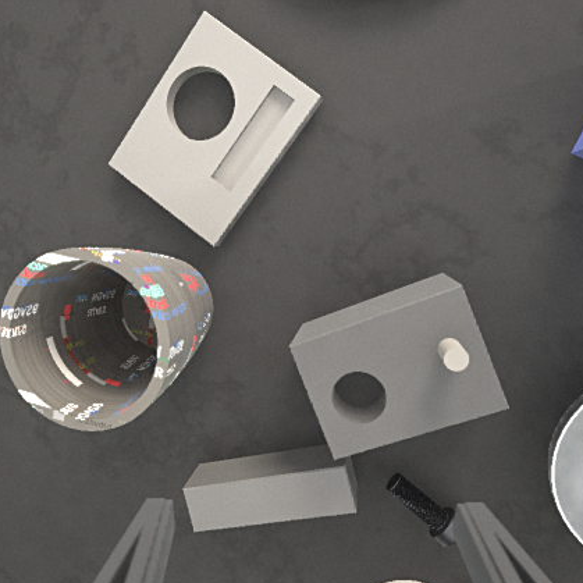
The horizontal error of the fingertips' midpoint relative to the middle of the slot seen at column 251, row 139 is 0.122 m.
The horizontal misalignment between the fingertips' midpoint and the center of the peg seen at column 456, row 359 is 0.049 m.
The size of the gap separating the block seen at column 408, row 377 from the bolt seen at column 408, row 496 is 0.037 m.
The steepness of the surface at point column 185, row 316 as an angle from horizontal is 86°.
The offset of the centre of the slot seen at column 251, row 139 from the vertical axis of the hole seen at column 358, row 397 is 0.135 m.
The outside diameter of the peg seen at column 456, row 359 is 0.010 m.
